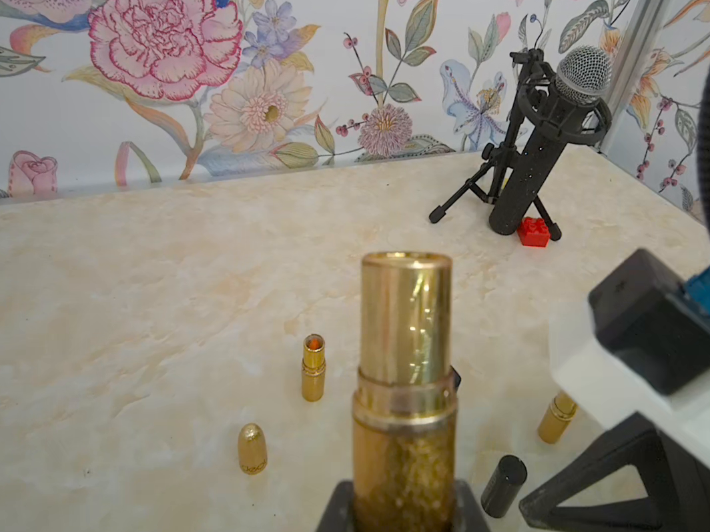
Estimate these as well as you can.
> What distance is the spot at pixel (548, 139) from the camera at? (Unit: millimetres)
about 451 mm
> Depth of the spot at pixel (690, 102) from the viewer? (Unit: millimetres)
about 693 mm
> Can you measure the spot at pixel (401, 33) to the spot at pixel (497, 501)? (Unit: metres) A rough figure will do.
about 0.55 m
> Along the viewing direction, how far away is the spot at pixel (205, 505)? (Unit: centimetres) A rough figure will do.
about 32 cm
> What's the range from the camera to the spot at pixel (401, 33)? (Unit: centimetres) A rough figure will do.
about 61 cm
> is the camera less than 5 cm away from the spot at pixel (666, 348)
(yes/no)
no
